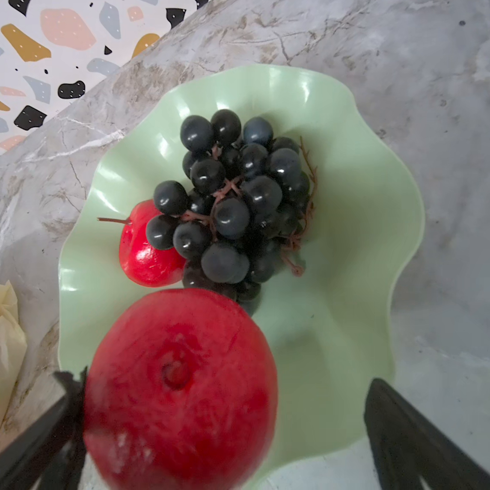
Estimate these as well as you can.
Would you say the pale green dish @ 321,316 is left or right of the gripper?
right
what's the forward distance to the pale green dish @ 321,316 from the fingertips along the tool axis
2.7 inches
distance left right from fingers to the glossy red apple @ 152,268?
left: 2.0 inches
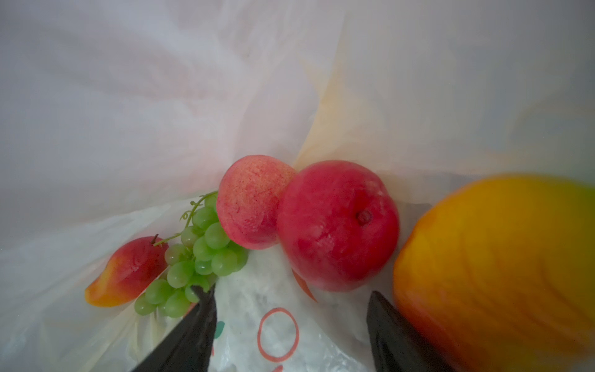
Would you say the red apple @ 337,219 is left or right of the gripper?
right
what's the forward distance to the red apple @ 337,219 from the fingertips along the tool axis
0.5 inches
